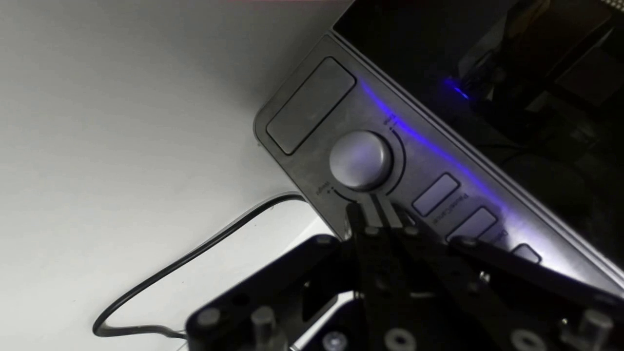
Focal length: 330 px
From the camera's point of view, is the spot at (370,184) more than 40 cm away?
No.
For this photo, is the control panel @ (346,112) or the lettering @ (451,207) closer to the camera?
lettering
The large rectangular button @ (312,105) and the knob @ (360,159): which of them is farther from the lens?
large rectangular button
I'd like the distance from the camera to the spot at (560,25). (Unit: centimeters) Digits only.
14.8
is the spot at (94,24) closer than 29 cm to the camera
Yes.
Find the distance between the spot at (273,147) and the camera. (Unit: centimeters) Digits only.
20.6
